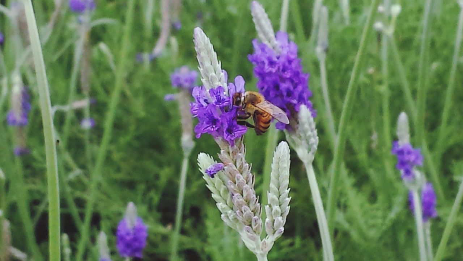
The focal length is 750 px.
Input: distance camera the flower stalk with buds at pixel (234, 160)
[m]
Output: 0.15 m.
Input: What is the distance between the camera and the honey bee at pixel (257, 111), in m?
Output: Its depth is about 0.18 m.
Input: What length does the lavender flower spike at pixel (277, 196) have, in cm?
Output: 2 cm end to end.
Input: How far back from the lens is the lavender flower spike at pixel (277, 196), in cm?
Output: Around 15 cm.
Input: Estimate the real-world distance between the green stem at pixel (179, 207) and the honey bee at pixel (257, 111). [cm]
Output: roughly 8 cm
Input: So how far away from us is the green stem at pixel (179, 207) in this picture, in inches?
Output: Approximately 10 in.
